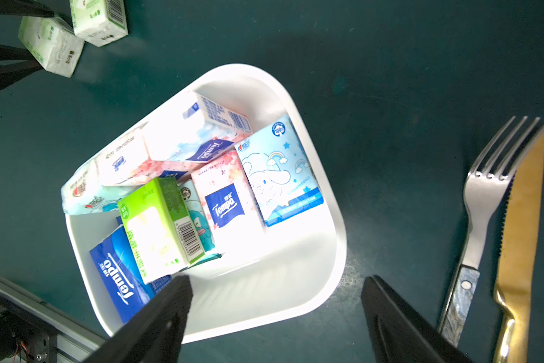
to get to the light green packet at column 95, row 4, which way does the gripper go and how far on each axis
(Unit: inches) Positive means right and down and forward.
(-7.6, -5.5, +8.5)

What would it take, sideways and vertically, for the arm to point at the fork at column 487, row 181? (Unit: inches) Count right and down as positive.
(+6.3, -0.5)

How far forward of the tool tip is the white storage box at column 254, row 288, along the tool axis? (Unit: inches)
2.6

Side offset from my fingertips to the gold knife at column 516, row 290? (Unit: inches) Positive means right.
+7.0

Moving forward 1 in along where it's aimed, does the hand stay short of the gold knife at column 516, row 290?
Yes

how much left or right till im lined up with the white storage box at column 254, row 288
(Unit: inches) Use signs: + is right.
-0.7

